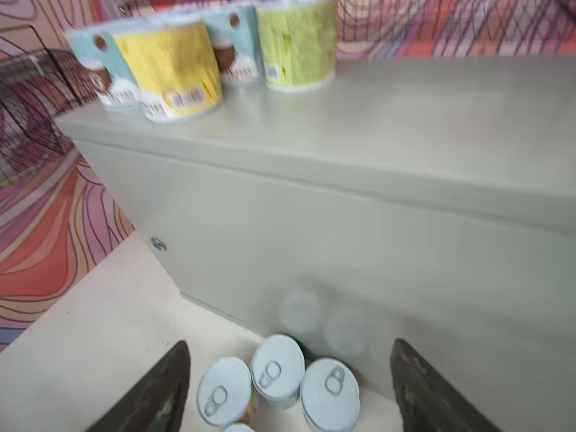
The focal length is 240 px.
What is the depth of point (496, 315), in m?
0.163
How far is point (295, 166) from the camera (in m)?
0.155
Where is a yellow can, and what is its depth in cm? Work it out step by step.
Position in the image: (166, 50)
Edge pixels: (135, 79), (213, 54)
Size in pixels = √((213 − 135)² + (79 − 54)²) = 82 px
Actual size ≈ 6.7 cm
Distance = focal length × actual size / size in pixels = 240 × 6.7 / 82 = 19.6 cm
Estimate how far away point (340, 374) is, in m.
0.320
